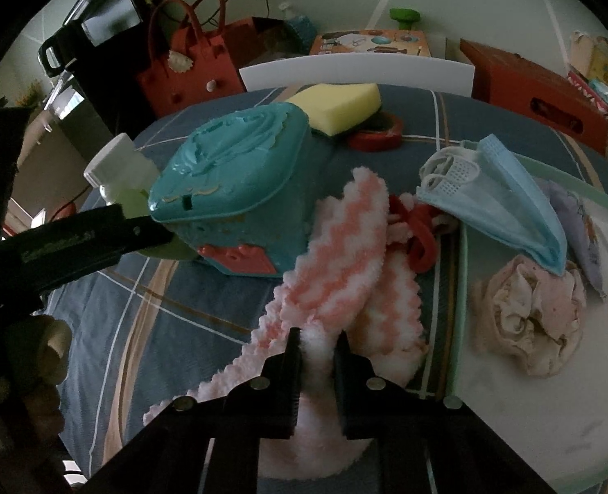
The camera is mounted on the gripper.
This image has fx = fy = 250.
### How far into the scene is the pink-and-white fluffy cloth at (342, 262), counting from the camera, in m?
0.118 metres, roughly.

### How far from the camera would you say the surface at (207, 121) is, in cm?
Approximately 32.8 centimetres.

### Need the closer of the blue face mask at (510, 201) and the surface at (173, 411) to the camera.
That would be the surface at (173, 411).

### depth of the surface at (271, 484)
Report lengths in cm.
Depth: 9.0 centimetres.

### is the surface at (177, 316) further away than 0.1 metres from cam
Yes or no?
yes

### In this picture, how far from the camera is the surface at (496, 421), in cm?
I'd say 7.9 centimetres.

